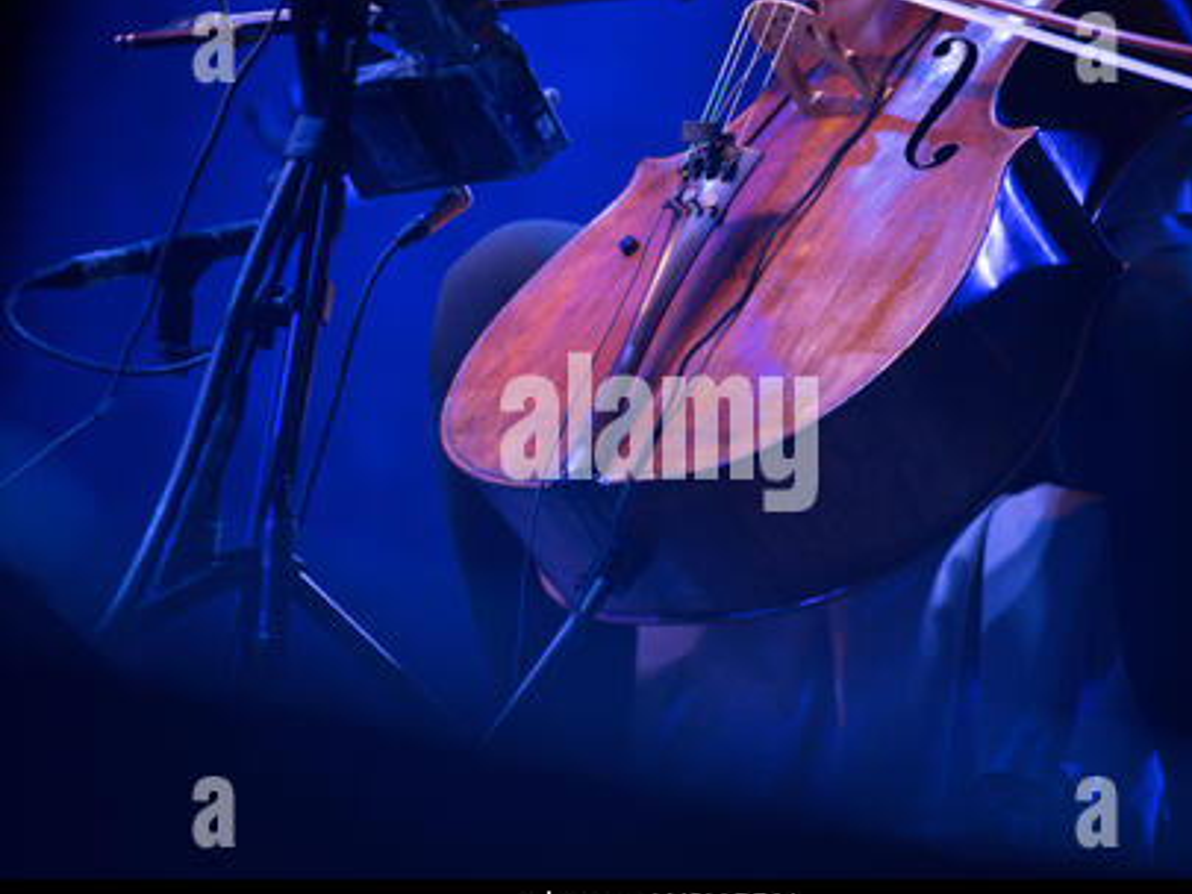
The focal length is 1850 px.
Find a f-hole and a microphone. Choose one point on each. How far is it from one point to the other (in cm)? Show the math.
F-hole: at (943, 104), depth ≈ 177.4 cm
Microphone: at (148, 257), depth ≈ 173.1 cm
Offset in the image plane ≈ 76.6 cm
Depth offset = 177.4 - 173.1 = 4.3 cm
Distance = √(offset in the image plane² + depth offset²) = √(76.6² + 4.3²) = 76.7 cm
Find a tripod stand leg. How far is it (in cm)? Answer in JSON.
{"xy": [204, 410], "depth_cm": 157.8}
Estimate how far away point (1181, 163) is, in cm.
186.5
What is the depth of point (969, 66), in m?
1.80
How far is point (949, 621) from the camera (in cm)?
184.5
